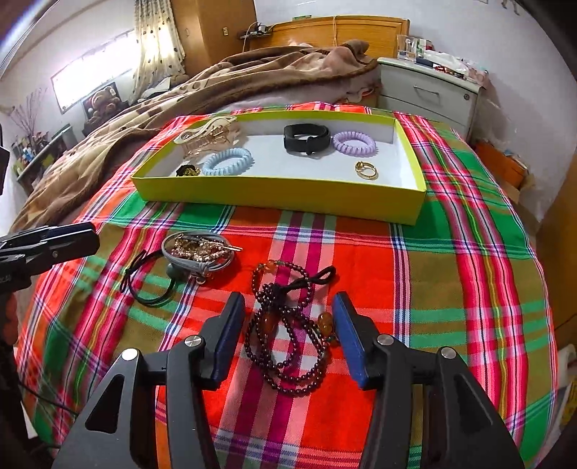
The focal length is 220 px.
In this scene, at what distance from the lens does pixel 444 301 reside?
11.3 cm

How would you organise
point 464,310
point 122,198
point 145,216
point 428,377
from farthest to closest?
point 122,198 → point 145,216 → point 464,310 → point 428,377

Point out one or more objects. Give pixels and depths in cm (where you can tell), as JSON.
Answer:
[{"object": "wooden headboard", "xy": [335, 30]}, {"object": "grey two-drawer nightstand", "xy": [428, 94], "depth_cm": 53.7}, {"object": "brown plush blanket", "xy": [202, 94], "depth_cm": 49.3}]

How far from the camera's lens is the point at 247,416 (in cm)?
8.7

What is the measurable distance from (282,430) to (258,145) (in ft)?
0.90

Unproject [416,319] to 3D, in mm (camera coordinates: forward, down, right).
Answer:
(110, 46, 77)

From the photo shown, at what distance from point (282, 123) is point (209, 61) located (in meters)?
1.92

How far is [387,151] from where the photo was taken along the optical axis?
0.722 feet

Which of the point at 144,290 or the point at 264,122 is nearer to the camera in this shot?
the point at 144,290

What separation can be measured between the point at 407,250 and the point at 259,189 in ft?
0.38

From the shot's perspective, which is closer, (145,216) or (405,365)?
(405,365)

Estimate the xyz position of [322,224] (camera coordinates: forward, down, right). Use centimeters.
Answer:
(16.4, -1.3, 2.7)

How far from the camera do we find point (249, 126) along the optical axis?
0.27 m

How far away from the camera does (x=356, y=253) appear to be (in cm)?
14.3

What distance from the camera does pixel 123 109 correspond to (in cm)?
136.8

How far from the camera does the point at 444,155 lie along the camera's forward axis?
0.21 meters

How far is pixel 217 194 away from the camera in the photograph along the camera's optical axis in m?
0.18

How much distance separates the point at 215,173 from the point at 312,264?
5.54 inches
